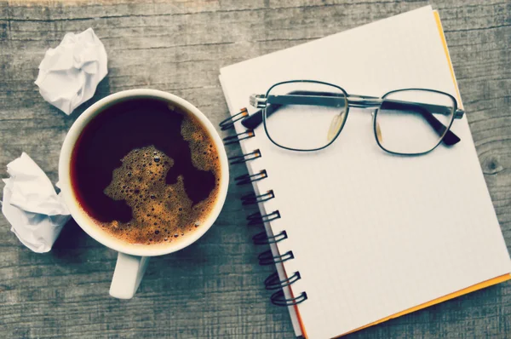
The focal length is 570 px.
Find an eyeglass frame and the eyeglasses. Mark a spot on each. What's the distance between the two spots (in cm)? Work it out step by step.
Eyeglass frame: pixel (358, 104), depth ≈ 37.6 cm
Eyeglasses: pixel (330, 111), depth ≈ 37.7 cm
Gap in the image plane ≈ 1.9 cm
Depth gap = 37.7 − 37.6 = 0.1 cm
Distance = √(gap in the image plane² + depth gap²) = √(1.9² + 0.1²) = 1.9 cm
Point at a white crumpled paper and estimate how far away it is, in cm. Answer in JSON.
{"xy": [72, 71], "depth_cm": 38.0}
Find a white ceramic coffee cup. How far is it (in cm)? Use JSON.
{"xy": [125, 249], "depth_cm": 33.2}
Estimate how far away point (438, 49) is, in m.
0.382
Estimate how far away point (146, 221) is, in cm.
35.0
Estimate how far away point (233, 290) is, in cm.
39.5
